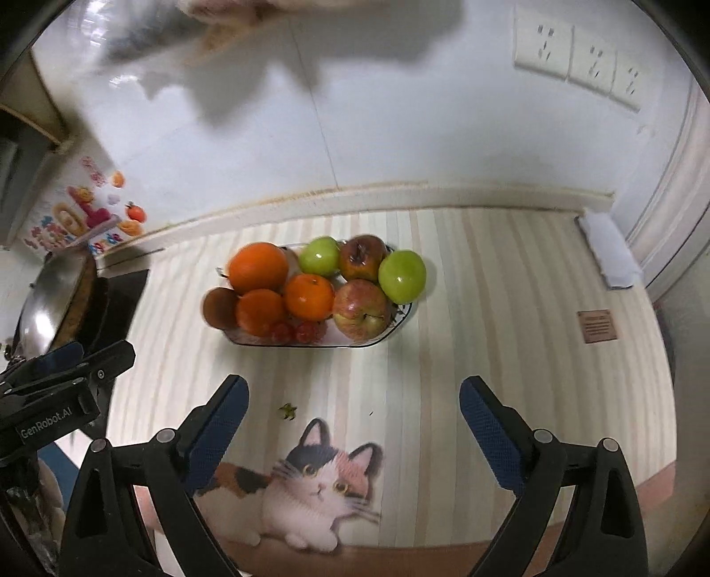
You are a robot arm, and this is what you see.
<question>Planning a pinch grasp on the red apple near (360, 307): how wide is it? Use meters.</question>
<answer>0.060 meters</answer>
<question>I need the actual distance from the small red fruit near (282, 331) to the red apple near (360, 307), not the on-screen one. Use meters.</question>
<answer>0.097 meters</answer>
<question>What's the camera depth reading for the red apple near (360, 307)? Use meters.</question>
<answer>0.280 meters</answer>
